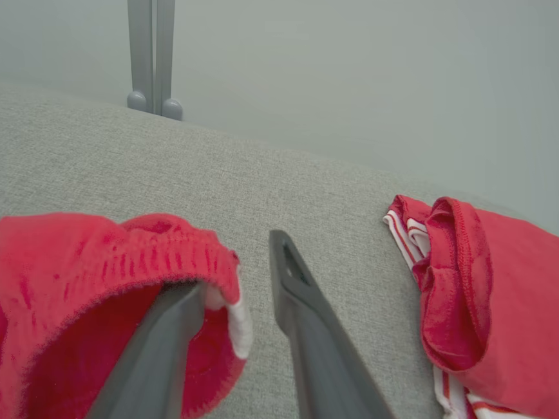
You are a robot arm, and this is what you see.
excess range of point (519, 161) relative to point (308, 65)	103mm
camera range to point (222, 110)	608mm
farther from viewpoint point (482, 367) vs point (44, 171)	point (44, 171)
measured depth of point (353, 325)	197mm
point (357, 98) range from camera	584mm
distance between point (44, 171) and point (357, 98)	511mm
